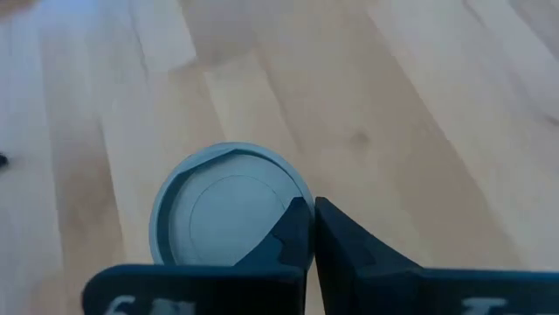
Which is the more faraway one, pixel (385, 77) or pixel (67, 63)?
pixel (67, 63)
how far apart pixel (186, 110) and pixel (507, 215)
Use millimeters.
232
Going by depth from the camera, is pixel (507, 215) the nearer one relative to pixel (186, 110)?
yes
Calculate the distance from pixel (178, 100) to pixel (67, 63). Use millimeters.
127
